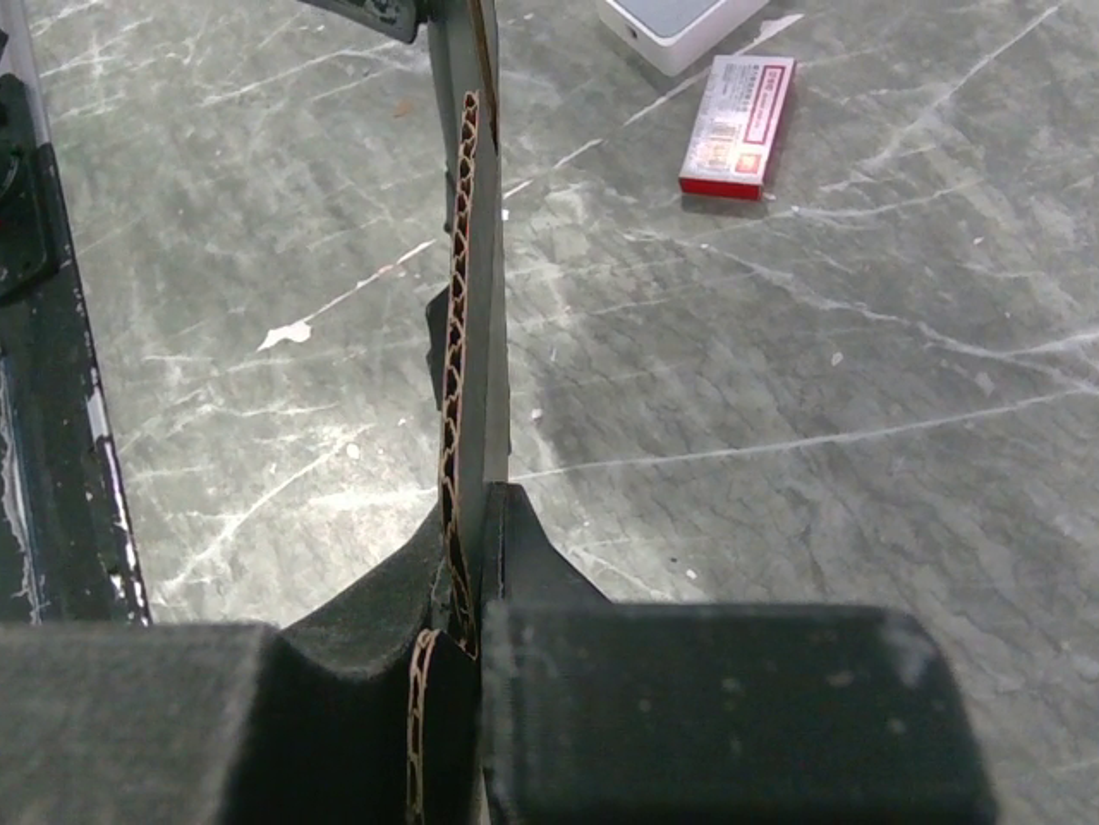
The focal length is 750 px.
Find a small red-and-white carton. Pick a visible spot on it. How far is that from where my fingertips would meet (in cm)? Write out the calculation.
Where the fingertips would meet: at (487, 503), depth ~ 14.9 cm
Small red-and-white carton: at (737, 121), depth ~ 34.2 cm
Forward = object depth - fingertip depth = 34.2 - 14.9 = 19.3 cm
Right of the fingertips ~ 10.8 cm
Down from the fingertips ~ -15.1 cm
Total distance = sqrt(forward**2 + right**2 + down**2) = sqrt(19.3**2 + 10.8**2 + (-15.1)**2) = 26.8 cm
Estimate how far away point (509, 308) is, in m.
0.367
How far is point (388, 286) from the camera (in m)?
0.394
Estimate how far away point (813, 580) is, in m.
0.287
